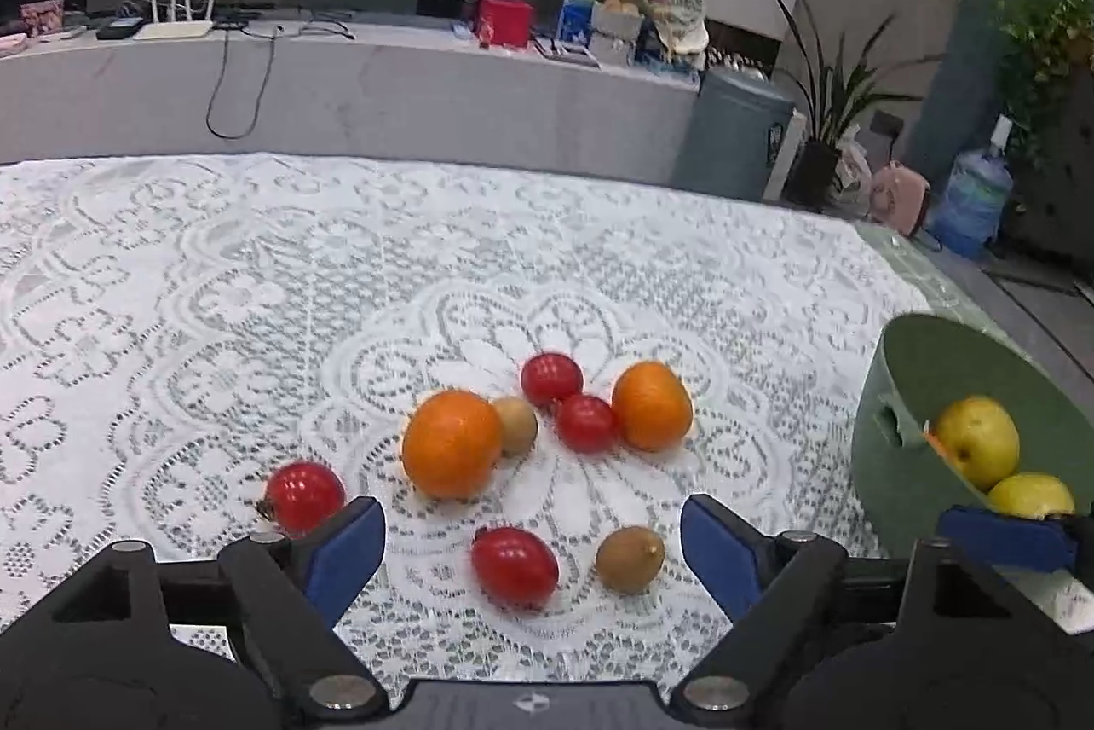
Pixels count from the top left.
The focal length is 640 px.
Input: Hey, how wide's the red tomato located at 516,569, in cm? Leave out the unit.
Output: 3.2
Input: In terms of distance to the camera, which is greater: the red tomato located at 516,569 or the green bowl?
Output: green bowl
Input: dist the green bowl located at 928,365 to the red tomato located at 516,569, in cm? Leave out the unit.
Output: 29.5
